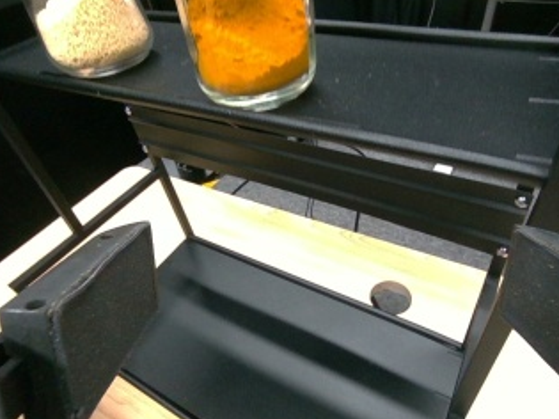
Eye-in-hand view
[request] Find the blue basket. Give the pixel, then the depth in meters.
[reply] not found
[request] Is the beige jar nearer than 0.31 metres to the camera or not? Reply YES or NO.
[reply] YES
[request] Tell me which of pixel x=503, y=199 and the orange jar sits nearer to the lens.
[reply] the orange jar
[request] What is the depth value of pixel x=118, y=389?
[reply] about 0.395 metres
